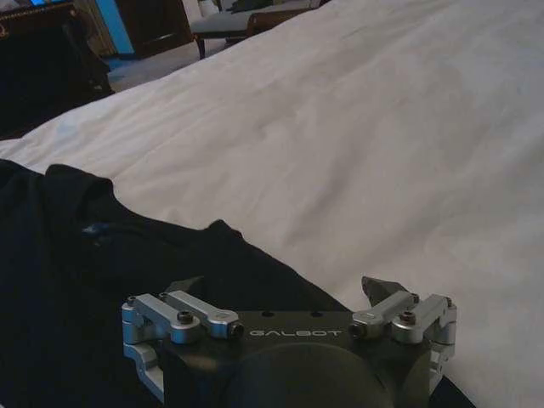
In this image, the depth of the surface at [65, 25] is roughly 2.699 m.
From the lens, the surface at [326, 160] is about 0.328 m away.
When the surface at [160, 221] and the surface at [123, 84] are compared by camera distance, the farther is the surface at [123, 84].
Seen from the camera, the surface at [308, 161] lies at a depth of 0.333 m.
